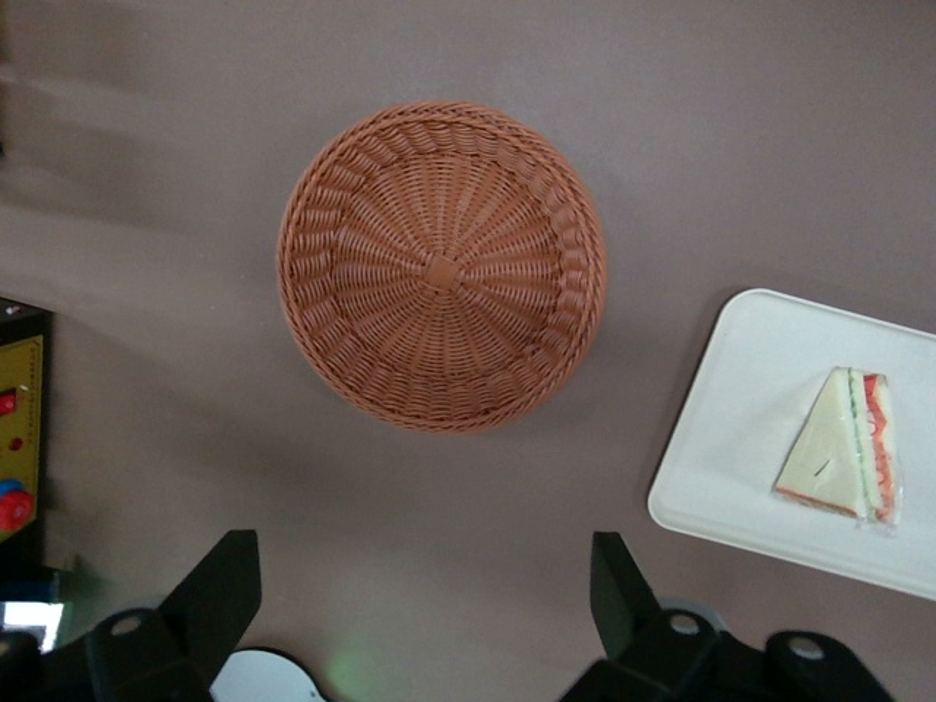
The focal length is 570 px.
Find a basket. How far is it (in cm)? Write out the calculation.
Location: (440, 256)
Edges: (441, 103), (441, 430)
Size in pixels = 430 - 103 = 327 px
Actual size ≈ 28.8 cm
Depth = focal length · actual size / size in pixels = 570 · 28.8 / 327 = 50.2 cm
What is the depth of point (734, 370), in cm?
55.4
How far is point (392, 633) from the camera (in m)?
0.680
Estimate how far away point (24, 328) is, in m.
0.563
